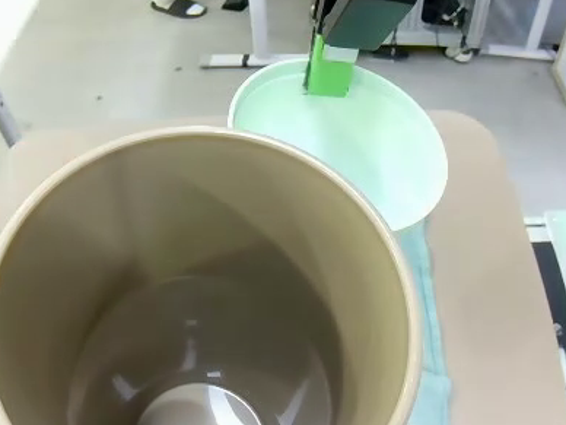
1. What is the depth value of the cup at column 200, row 335? (in mm) Leave out the unit.
163
2. Camera distance of the point at column 450, row 2? (in mm) Leave out the unit.
1912
3. How far into the scene is the point at column 349, row 78, counting from the camera? (in mm) Leave out the unit.
290
4. Could you tell me how far apart the point at column 544, row 235 and the cup at column 200, row 335 really are? (in mm) Leave out the unit.
643
5. At what distance from the camera does the point at column 544, row 235 appear? (in mm) Leave out the unit.
675
